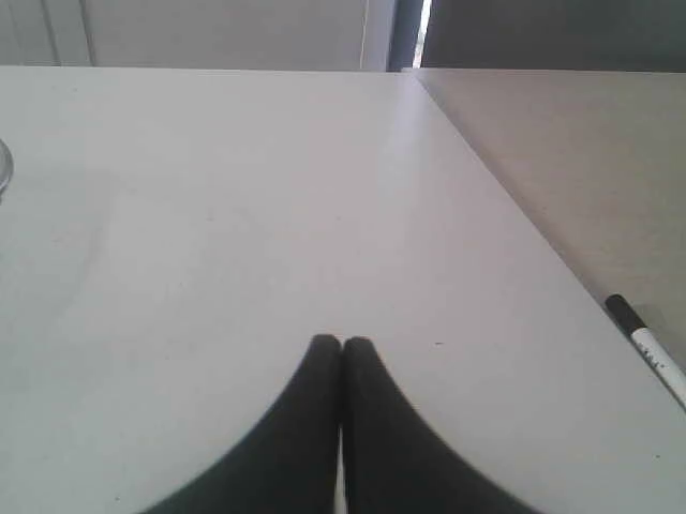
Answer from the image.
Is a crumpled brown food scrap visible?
nope
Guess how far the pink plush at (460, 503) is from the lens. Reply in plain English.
I can't find the pink plush in this picture.
the depth at pixel (131, 31)? Reply in plain English.
The depth of pixel (131, 31) is 0.976 m.
